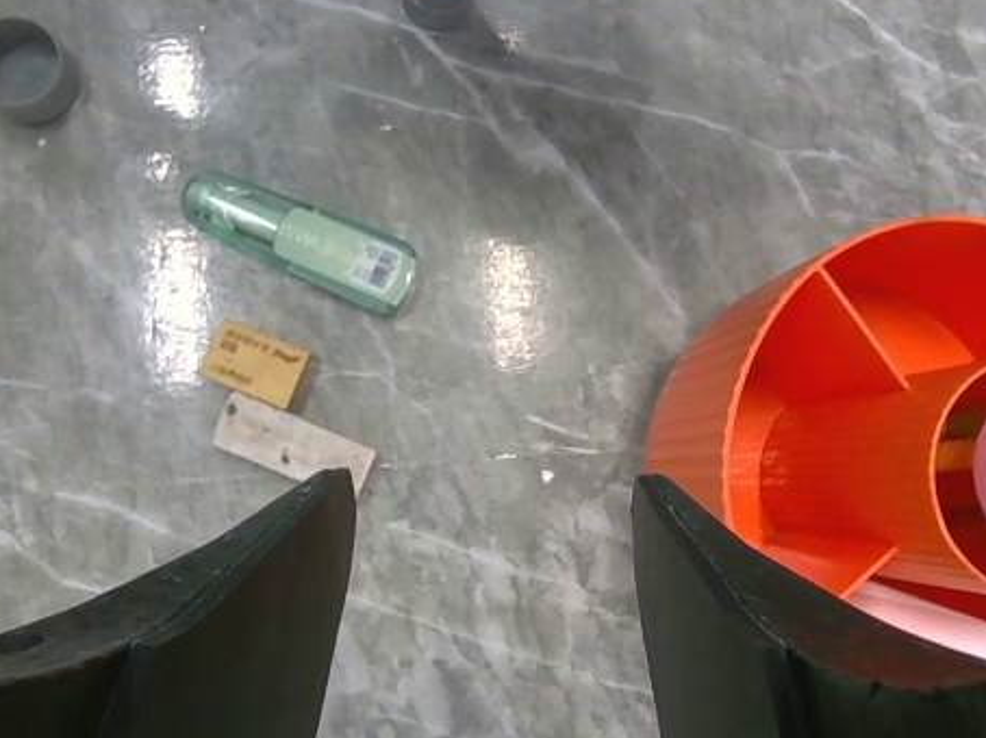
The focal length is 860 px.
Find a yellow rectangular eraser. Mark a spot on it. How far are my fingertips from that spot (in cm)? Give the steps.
Where the fingertips would meet: pixel (487, 492), depth: about 14.9 cm
Yellow rectangular eraser: pixel (253, 363), depth: about 29.5 cm
Ahead = object depth - fingertip depth = 29.5 - 14.9 = 14.6 cm
Right of the fingertips: about -8.6 cm
Down from the fingertips: about -2.6 cm
Straight-line distance = sqrt(ahead^2 + right^2 + down^2) = sqrt(14.6^2 + (-8.6)^2 + (-2.6)^2) = 17.1 cm
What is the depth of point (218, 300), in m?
0.308
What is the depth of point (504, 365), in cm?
31.8
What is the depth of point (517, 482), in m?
0.316
